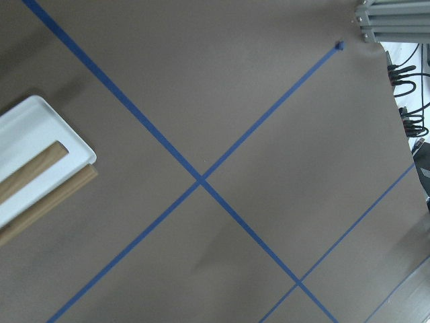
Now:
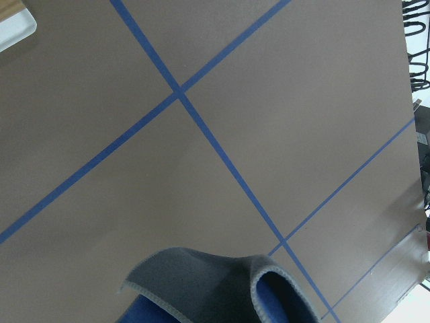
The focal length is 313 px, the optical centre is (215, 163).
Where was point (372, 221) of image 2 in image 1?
[384, 255]
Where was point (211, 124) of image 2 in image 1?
[228, 198]
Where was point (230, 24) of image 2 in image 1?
[239, 123]
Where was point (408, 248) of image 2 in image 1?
[424, 275]
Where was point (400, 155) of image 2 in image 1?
[404, 196]
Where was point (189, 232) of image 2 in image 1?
[215, 284]
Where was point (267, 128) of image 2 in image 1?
[277, 193]
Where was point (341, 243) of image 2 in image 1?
[355, 278]
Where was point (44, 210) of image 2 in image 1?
[101, 280]
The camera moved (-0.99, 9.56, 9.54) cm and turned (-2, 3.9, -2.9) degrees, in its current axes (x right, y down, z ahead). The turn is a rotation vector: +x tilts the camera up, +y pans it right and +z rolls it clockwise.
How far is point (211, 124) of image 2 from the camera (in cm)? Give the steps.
Match in image 1: (228, 198)
Lens distortion: small
Without the rotation = (228, 198) rotated by (2, -3.9, 2.9) degrees = (205, 187)
Parallax in y = 187 - 124 = 63 px
Pixels from centre = 187 - 163 = 24 px
Depth = (focal length * move down - pixels from centre * move ahead) / parallax = (313 * 9.56 - 24 * 9.54) / 63 = (2992.28 - 228.96) / 63 = 2763.32 / 63 = 43.9 cm
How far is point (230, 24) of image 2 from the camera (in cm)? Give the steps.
Match in image 1: (239, 123)
Lens distortion: small
Without the rotation = (239, 123) rotated by (2, -3.9, 2.9) degrees = (220, 113)
Parallax in y = 113 - 24 = 89 px
Pixels from centre = 113 - 163 = -50 px
Depth = (focal length * move down - pixels from centre * move ahead) / parallax = (313 * 9.56 - (-50) * 9.54) / 89 = (2992.28 - (-477)) / 89 = 3469.28 / 89 = 39.0 cm
